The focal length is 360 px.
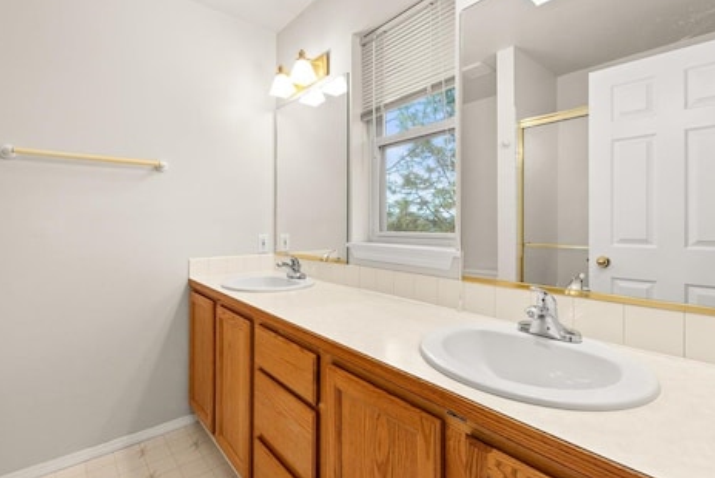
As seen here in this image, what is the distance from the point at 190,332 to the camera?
6.71ft

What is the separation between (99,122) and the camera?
1704 millimetres

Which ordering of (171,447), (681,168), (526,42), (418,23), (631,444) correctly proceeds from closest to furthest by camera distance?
(631,444) → (681,168) → (526,42) → (418,23) → (171,447)

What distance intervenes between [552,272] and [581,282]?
3.2 inches

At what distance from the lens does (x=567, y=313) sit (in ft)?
3.56

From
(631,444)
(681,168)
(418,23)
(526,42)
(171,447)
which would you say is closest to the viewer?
(631,444)

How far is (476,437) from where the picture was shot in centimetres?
70

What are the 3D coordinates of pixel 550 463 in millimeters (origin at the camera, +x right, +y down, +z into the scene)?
(294, 341, 598)

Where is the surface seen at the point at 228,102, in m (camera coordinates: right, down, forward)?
(-0.82, -0.86, 2.14)

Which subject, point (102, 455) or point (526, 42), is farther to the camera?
point (102, 455)

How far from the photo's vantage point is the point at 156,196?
74.8 inches

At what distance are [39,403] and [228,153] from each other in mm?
1558

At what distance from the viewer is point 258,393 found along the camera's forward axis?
136cm

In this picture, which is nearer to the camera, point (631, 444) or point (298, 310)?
point (631, 444)

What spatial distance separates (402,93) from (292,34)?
107 cm

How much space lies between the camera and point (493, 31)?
4.03 feet

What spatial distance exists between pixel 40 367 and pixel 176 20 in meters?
1.93

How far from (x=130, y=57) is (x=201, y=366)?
168 centimetres

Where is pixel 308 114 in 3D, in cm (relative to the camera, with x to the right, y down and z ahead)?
(-30, -76, 209)

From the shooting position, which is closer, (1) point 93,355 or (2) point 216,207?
(1) point 93,355

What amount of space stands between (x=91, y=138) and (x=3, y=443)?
1.43m

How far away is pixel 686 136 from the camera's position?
883mm

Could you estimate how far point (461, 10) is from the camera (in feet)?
4.29
